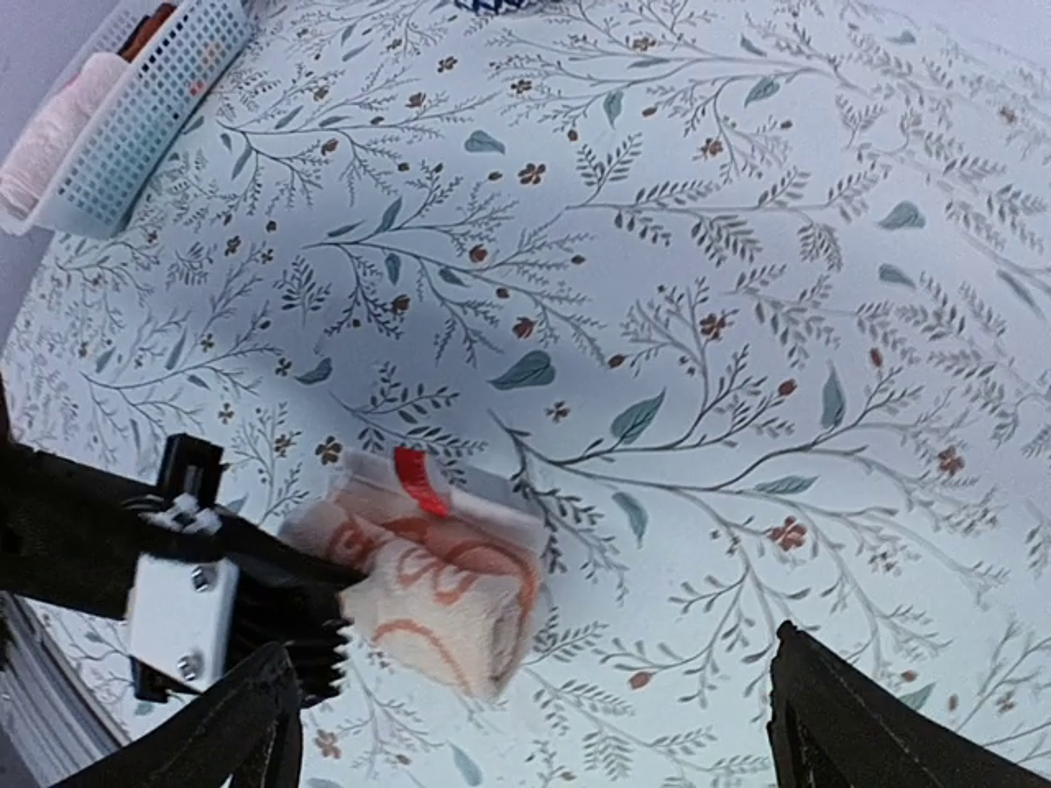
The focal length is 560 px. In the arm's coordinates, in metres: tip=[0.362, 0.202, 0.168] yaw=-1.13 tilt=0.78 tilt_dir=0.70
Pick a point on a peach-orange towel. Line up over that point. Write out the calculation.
Peach-orange towel: pixel (447, 598)
Going straight down, the gripper lands at: (621, 607)
Gap right in the picture ≈ -0.060 m
Gap up in the picture ≈ 0.008 m
Picture right, in the arm's axes = (cos(yaw), sin(yaw)) = (cos(-1.13), sin(-1.13)) = (0.427, -0.904)
Picture up, in the arm's axes = (-sin(yaw), cos(yaw)) = (0.904, 0.427)
Move = gap right × picture right + gap up × picture up = -0.060 × (0.427, -0.904) + 0.008 × (0.904, 0.427) = (-0.018, 0.058) m
New position = tip + move = (0.362, 0.202) + (-0.018, 0.058) = (0.344, 0.260) m
Length of the move = √((-0.018)² + 0.058²) = 0.061 m
Already lined up (within 0.02 m)? 0.061 ≥ 0.02, so no
